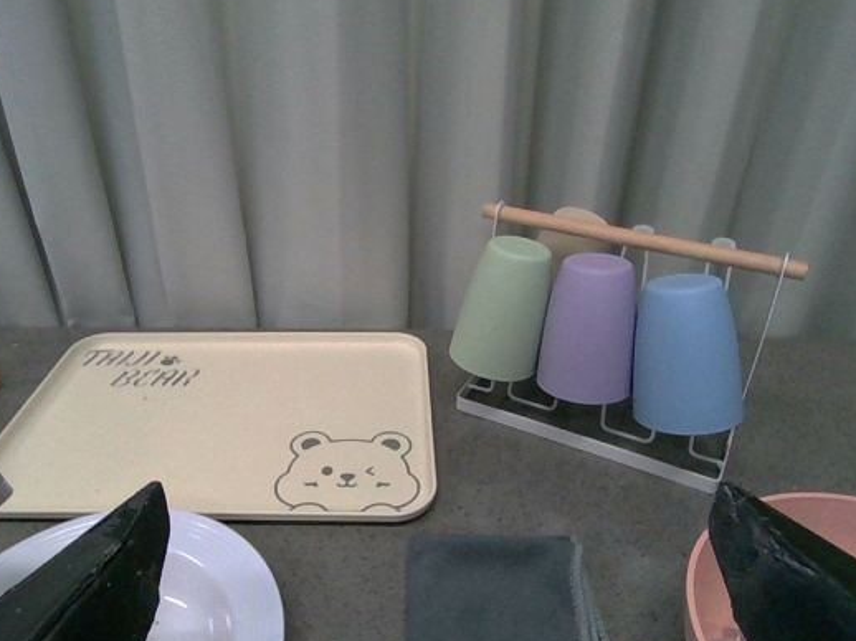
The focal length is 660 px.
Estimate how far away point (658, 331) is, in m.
0.48
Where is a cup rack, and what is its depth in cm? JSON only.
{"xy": [608, 433], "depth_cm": 57.2}
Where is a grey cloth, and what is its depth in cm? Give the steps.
Location: (506, 633)
Endpoints: (407, 626), (602, 626)
Size in the image = 602 − 407 = 195 px
Real size ≈ 12.1 cm
Distance from the camera = focal length × real size / size in the image = 660 × 12.1 / 195 = 41.0 cm
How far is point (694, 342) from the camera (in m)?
0.47
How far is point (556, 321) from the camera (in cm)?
52.5
